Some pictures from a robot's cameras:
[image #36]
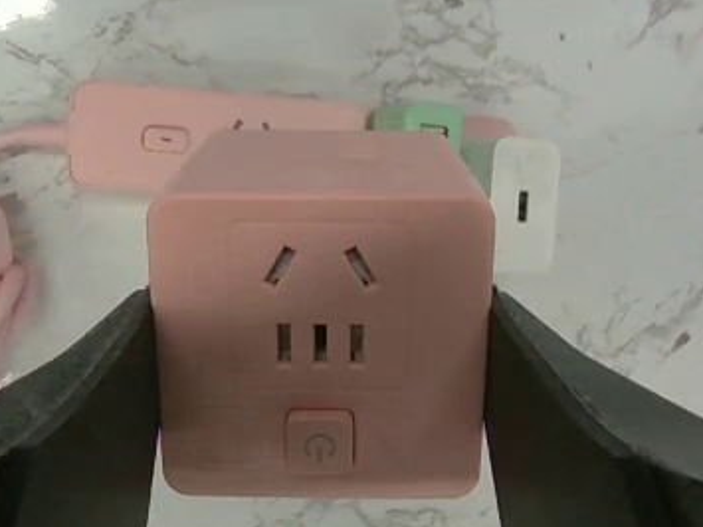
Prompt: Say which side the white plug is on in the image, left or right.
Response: Right

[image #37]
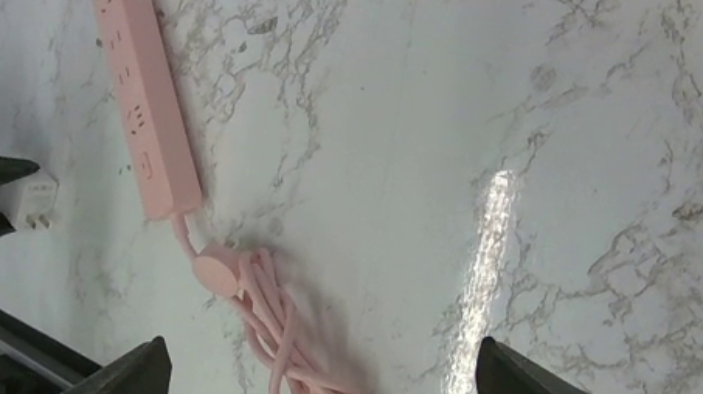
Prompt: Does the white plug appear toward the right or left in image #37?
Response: Left

